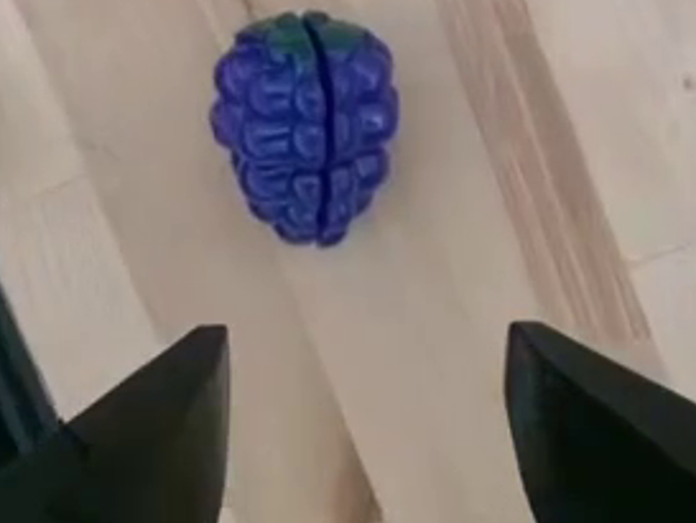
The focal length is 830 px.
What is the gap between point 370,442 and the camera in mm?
261

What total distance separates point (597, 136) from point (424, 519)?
12.7 cm

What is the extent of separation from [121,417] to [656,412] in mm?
50

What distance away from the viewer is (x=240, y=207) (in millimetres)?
251

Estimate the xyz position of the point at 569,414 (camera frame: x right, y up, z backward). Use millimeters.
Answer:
(22, -16, -87)

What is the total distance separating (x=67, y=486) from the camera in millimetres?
63

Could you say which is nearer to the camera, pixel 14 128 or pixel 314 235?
pixel 314 235

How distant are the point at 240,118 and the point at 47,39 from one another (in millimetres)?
87

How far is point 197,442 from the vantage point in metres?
0.08

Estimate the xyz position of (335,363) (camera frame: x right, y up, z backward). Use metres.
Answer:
(-0.005, -0.031, -0.257)

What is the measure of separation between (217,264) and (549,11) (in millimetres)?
122

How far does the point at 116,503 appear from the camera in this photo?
61mm

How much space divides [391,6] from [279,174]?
6.3 centimetres

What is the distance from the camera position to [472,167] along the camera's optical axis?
0.24 metres

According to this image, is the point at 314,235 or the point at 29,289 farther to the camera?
the point at 29,289

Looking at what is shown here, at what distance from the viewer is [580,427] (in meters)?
0.09

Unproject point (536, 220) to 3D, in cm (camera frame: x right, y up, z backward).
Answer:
(5.3, 1.2, -24.1)

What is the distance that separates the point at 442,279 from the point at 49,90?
0.14 m

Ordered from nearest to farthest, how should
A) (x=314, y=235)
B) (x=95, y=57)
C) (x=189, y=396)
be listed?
(x=189, y=396) → (x=314, y=235) → (x=95, y=57)

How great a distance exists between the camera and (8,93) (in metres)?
0.25

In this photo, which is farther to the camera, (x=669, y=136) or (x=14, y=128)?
(x=14, y=128)

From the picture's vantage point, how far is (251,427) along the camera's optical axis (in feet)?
0.87

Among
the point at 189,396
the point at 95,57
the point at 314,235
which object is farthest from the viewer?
the point at 95,57
